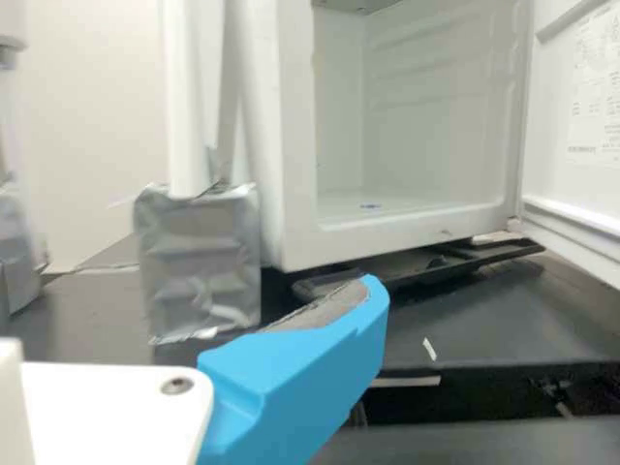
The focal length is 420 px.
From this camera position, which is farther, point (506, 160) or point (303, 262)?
point (506, 160)

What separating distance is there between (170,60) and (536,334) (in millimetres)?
336

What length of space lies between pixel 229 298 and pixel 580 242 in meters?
0.297

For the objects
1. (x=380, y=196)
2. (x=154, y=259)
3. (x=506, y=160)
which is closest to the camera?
(x=154, y=259)

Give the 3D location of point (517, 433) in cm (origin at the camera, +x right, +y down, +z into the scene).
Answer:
(9.8, 9.7, 20.5)

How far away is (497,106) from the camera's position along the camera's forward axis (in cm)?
49.7

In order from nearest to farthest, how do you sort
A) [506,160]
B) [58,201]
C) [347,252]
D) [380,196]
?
[347,252] → [506,160] → [380,196] → [58,201]

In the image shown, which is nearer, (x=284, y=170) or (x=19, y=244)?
(x=284, y=170)

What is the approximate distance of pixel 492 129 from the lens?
506 millimetres

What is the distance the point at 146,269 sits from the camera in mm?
323

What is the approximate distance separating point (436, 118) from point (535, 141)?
153 millimetres

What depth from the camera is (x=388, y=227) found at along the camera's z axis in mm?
415

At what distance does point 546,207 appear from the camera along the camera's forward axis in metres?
0.412

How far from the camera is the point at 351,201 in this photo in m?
0.542

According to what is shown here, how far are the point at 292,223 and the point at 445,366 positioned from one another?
0.529 ft

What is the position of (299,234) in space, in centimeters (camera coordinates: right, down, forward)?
(-1.2, 0.2, 36.0)

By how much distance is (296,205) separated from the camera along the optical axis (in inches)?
14.01

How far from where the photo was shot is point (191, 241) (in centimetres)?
32.8

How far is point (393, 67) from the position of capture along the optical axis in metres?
0.627

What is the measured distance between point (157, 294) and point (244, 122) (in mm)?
168

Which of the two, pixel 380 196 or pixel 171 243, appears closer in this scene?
pixel 171 243

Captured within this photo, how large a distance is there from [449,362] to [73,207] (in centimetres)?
93.7

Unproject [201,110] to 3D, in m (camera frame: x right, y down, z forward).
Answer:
(-0.088, -0.095, 0.332)
